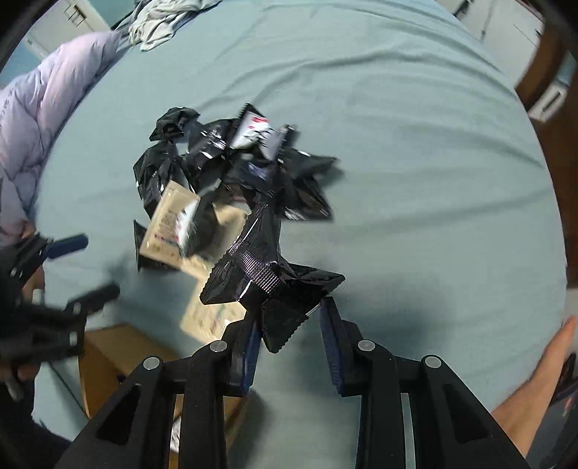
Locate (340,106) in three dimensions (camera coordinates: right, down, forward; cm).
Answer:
(4.9, -12.4, 19.4)

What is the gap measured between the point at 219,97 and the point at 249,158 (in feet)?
0.398

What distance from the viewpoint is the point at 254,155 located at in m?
0.165

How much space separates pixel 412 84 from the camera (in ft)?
0.642

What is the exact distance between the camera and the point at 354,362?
2.67 inches

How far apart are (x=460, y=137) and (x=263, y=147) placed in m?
0.199

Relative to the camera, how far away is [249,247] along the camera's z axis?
0.323 feet

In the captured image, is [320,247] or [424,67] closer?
[320,247]

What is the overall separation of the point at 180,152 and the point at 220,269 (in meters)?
0.162

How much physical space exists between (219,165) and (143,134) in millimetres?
141

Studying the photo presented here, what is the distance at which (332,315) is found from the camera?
0.092 meters

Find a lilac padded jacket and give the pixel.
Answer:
(43, 117)

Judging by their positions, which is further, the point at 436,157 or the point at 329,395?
the point at 436,157

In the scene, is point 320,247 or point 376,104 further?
point 376,104

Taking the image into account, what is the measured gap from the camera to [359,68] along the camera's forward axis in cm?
20.8

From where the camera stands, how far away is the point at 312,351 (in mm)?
147

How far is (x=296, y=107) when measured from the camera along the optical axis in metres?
0.199

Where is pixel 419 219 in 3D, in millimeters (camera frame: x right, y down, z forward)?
(102, -12, 159)

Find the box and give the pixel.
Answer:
(102, 349)
